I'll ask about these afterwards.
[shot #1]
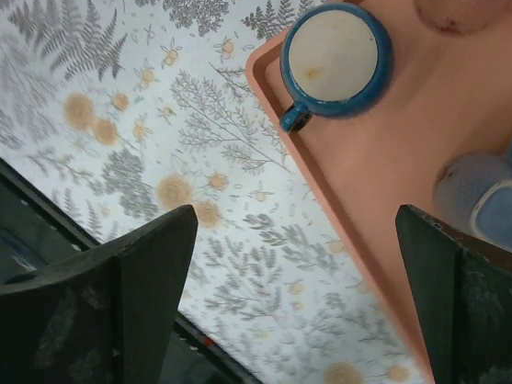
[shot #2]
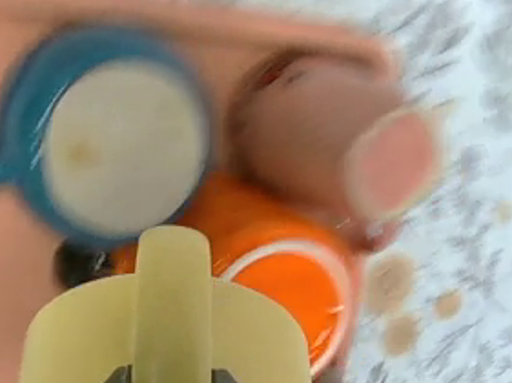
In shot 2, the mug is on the left.
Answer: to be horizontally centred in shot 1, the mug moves left.
